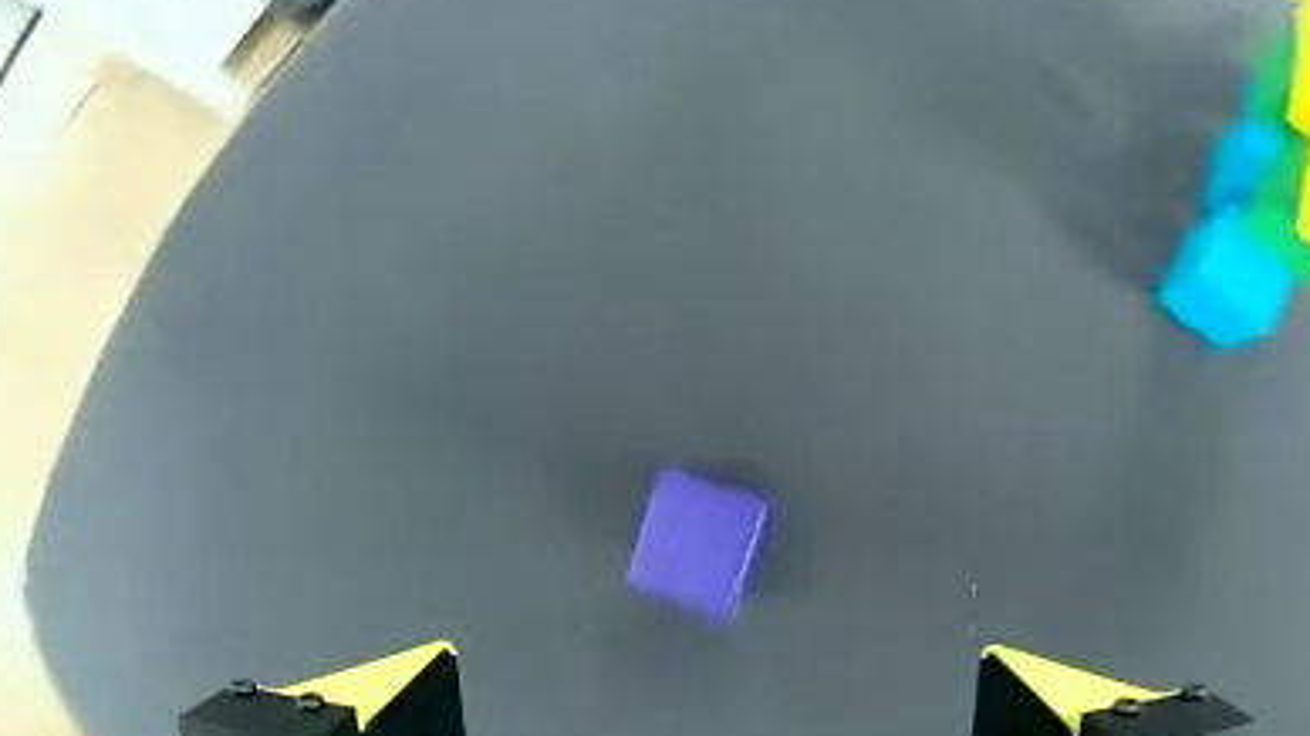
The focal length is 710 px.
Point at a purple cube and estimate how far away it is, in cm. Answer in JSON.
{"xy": [700, 531], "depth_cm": 18.0}
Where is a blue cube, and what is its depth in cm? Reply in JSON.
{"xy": [1227, 288], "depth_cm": 16.2}
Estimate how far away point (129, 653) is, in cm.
24.5
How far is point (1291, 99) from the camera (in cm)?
13.4
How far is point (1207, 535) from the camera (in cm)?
18.4
